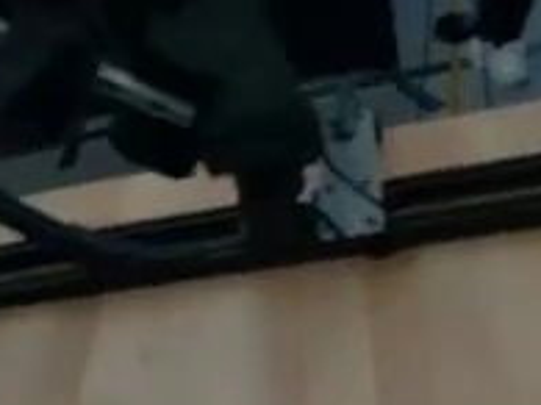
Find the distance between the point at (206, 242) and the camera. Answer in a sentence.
The distance between the lens and the point at (206, 242) is 768 millimeters.
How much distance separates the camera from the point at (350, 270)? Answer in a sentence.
Looking through the camera, the point at (350, 270) is about 742 millimeters away.
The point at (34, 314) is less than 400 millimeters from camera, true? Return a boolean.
false
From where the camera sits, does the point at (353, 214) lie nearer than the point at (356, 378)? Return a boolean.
false
